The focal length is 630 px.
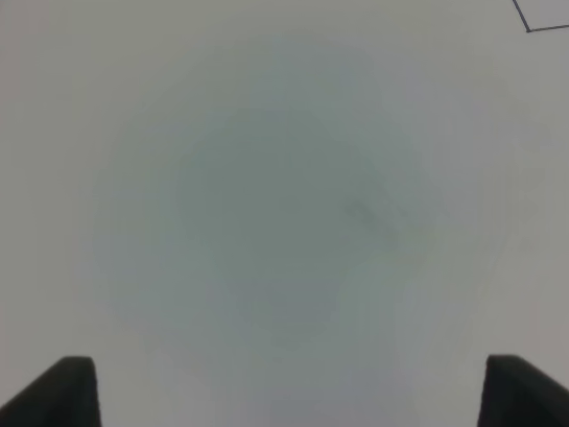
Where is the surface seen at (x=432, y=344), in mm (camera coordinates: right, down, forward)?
(88, 77, 377)

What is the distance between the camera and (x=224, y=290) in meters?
0.402

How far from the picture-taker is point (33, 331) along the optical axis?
39.4 cm

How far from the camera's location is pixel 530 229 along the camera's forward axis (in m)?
0.414

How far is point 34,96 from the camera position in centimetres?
49.8

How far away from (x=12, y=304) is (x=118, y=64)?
0.212 meters

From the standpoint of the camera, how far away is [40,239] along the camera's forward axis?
0.429m

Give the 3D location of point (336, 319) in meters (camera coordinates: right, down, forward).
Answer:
(0.032, 0.065, 0.388)

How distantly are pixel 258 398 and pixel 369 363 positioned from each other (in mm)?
68

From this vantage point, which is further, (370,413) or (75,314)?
(75,314)

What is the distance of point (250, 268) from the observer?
409mm

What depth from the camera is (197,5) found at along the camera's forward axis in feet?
1.785

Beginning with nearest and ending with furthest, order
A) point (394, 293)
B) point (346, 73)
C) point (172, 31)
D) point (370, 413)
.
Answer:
1. point (370, 413)
2. point (394, 293)
3. point (346, 73)
4. point (172, 31)

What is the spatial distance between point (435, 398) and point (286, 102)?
24.0 centimetres

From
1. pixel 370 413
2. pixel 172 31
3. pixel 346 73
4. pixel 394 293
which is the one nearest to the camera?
pixel 370 413

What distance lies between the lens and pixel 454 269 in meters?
0.401

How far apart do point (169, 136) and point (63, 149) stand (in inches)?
3.09

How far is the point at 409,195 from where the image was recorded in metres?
0.433

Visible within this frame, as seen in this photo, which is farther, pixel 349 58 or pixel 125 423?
pixel 349 58

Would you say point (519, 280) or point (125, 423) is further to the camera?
point (519, 280)

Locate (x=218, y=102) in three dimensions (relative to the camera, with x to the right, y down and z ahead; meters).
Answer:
(-0.050, -0.085, 0.485)

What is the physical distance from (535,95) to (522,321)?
18.1 cm

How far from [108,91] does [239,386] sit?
10.24 inches
